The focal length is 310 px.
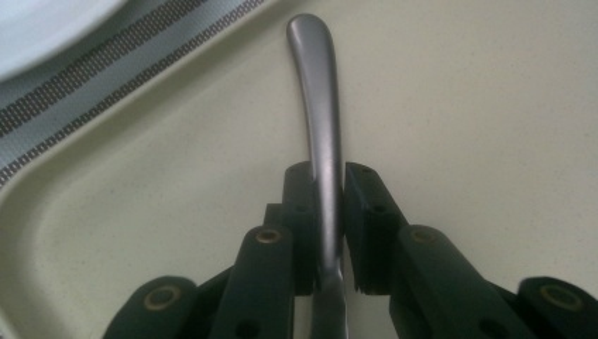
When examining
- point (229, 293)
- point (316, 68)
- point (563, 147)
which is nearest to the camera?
point (229, 293)

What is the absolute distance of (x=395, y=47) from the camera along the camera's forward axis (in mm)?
137

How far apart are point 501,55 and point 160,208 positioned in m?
0.162

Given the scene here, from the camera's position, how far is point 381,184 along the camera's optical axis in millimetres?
88

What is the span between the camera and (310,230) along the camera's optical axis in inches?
2.99

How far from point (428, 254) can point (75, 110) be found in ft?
0.460

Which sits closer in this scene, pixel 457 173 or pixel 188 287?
pixel 188 287

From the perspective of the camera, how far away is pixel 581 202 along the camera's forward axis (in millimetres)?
127

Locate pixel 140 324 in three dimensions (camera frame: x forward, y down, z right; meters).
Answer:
(0.051, 0.026, -0.027)

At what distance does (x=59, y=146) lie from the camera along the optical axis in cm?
10.7

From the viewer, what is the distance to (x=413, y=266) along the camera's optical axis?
0.062 metres

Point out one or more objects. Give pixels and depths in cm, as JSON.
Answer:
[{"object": "utensil handle", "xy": [319, 106], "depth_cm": 10.8}]

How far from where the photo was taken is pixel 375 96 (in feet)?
0.430

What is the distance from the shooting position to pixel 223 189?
119 mm

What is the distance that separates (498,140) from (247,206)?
0.359 ft

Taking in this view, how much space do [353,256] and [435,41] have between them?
0.109 m

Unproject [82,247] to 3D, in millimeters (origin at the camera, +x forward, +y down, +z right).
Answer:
(111, 28, -79)

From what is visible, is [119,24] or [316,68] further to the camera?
[119,24]
